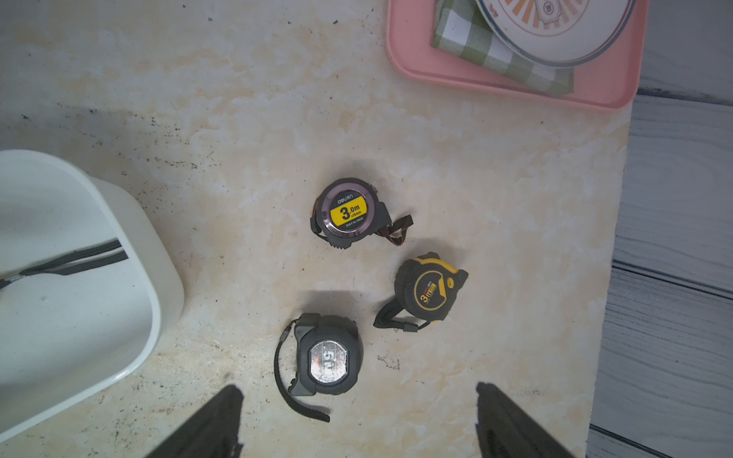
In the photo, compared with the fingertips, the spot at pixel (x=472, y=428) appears lower.
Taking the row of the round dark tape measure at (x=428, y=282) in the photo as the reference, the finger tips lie below it.
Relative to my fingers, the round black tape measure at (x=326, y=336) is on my left.
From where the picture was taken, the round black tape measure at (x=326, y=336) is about 24.0cm away.
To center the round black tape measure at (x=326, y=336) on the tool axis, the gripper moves 3.4cm left and 9.1cm down.
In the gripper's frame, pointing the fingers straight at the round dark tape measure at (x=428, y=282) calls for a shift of 6.6cm right and 5.9cm down.
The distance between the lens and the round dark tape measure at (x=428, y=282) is 25.7cm.
